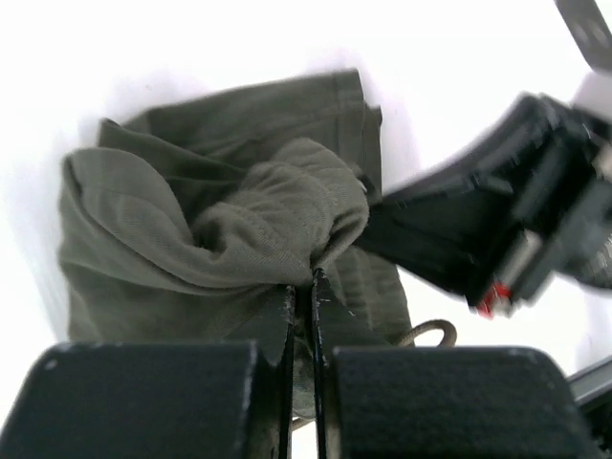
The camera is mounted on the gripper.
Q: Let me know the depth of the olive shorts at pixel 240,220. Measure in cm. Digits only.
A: 13.7
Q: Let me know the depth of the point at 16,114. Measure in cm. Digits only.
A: 24.5
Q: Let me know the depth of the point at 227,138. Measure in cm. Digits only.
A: 26.8
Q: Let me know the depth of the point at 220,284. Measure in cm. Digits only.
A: 13.8
